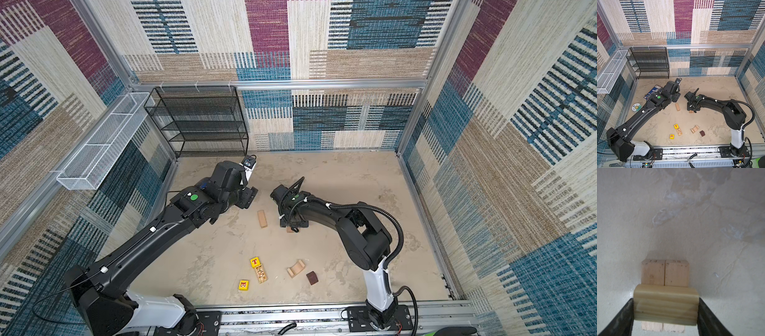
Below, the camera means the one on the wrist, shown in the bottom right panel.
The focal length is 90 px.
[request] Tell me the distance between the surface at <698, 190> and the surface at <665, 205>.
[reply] around 37 millimetres
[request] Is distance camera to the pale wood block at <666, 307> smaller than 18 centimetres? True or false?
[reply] true
